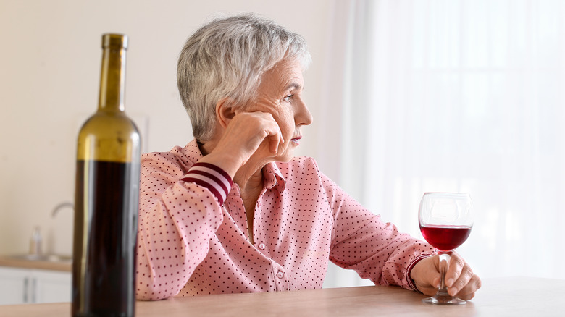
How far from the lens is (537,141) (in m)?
3.15

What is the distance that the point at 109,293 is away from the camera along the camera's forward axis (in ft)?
2.17

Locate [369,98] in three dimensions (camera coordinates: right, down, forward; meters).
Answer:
(0.53, -0.36, 3.56)

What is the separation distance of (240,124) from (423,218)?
1.40 feet

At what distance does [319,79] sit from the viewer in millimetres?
3729

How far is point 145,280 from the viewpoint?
1.08m

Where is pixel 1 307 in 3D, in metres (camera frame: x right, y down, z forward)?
(-0.44, 0.23, 0.91)

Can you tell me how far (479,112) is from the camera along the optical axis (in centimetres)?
331

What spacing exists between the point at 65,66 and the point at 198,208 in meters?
3.50

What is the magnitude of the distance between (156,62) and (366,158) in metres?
1.60

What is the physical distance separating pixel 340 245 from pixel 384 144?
6.12ft

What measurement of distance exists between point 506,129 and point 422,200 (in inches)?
89.7

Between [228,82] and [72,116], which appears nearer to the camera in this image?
[228,82]

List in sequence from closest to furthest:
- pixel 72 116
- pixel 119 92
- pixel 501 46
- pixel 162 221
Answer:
pixel 119 92 < pixel 162 221 < pixel 501 46 < pixel 72 116

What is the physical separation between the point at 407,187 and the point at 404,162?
0.48ft

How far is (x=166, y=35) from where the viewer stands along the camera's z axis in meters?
4.04

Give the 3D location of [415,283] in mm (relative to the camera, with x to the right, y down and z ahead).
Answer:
(304, 286, 1346)

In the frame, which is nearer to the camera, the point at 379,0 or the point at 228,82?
the point at 228,82

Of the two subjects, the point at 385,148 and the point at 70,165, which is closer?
the point at 385,148

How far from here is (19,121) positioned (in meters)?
4.34

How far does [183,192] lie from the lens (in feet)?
3.71

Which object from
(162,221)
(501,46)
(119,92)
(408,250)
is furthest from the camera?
(501,46)

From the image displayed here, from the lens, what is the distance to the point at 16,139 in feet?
14.3
